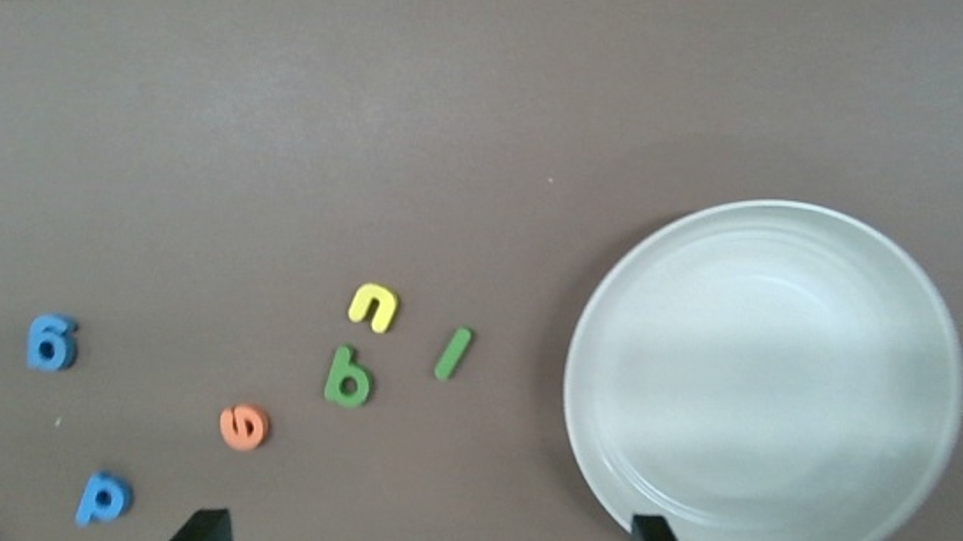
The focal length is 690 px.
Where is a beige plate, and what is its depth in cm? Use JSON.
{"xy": [764, 388], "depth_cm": 36.9}
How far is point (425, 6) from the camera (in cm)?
37.0
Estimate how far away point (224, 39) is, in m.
0.382
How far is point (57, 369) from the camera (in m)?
0.397
